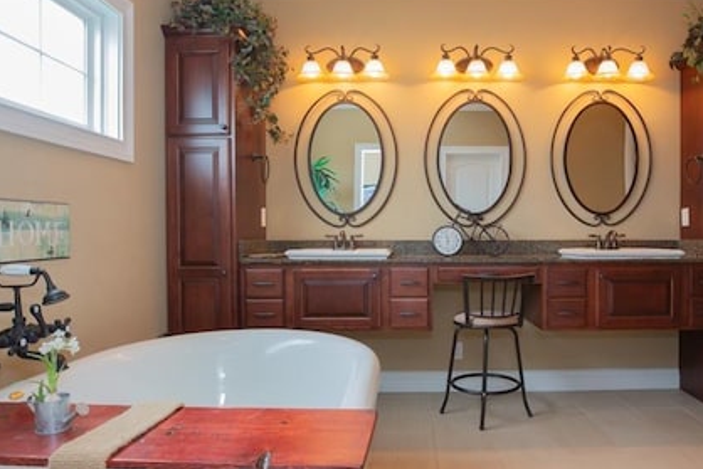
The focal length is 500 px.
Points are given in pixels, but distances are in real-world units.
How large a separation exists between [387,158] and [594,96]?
1487mm

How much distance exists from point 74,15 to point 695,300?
347cm

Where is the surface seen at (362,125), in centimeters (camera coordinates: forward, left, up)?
(344, -9, 75)

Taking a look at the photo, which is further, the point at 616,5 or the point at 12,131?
the point at 616,5

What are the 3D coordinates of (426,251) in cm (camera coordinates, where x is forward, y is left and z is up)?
(337, -52, -11)

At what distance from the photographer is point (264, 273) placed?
9.43ft

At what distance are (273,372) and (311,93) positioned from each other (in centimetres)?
203

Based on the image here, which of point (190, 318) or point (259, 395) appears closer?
point (259, 395)

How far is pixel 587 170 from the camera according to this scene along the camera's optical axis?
332cm

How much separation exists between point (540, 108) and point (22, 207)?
2.96 metres

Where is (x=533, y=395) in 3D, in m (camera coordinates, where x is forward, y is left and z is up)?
(3.22, -1.23, -1.08)

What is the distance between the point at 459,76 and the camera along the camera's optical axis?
3369mm

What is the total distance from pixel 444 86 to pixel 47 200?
2429 mm

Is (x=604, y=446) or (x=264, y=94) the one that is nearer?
(x=604, y=446)

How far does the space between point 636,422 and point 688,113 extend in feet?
6.67

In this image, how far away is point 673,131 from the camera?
129 inches

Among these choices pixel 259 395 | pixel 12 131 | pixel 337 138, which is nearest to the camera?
pixel 12 131

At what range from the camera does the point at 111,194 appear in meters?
2.39

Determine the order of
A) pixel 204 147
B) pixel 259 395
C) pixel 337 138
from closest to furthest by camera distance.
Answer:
1. pixel 259 395
2. pixel 204 147
3. pixel 337 138

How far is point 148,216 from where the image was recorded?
8.92ft

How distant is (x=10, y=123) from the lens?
1.79 metres

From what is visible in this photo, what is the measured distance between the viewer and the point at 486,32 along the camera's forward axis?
336 centimetres

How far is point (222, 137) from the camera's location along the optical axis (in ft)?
9.44
